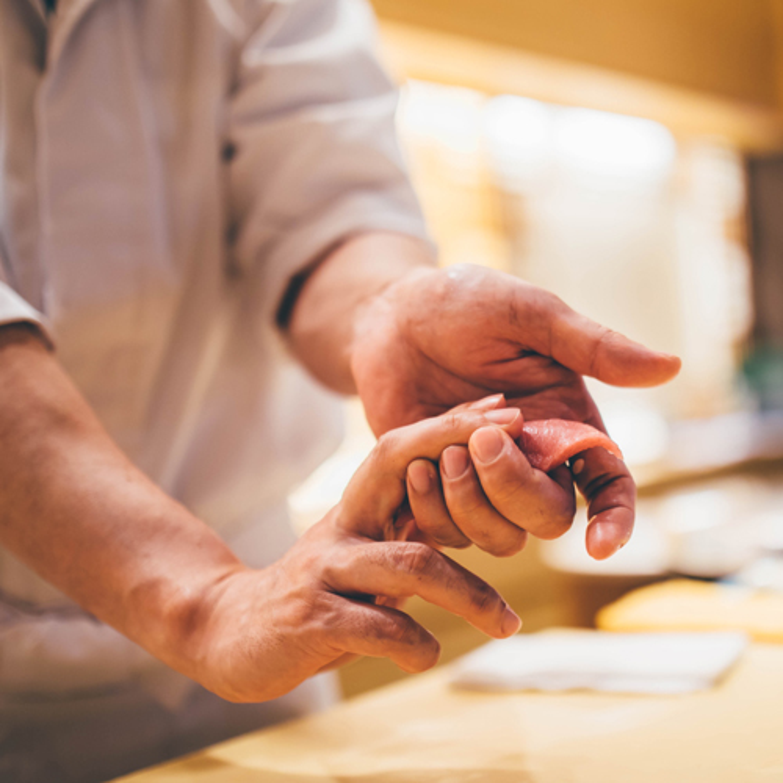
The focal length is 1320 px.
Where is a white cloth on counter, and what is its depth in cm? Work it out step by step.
Pixel: (603, 661)
Endpoints: (456, 667), (744, 649)
Apparent span = sqrt((744 - 456)^2 + (667 - 649)^2) = 289 px
Physical span ≈ 22.0 cm
Depth = focal length * physical span / apparent span = 1320 * 22.0 / 289 = 100.5 cm
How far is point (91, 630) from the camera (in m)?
0.962
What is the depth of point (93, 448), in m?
0.831
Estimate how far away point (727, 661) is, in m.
0.964
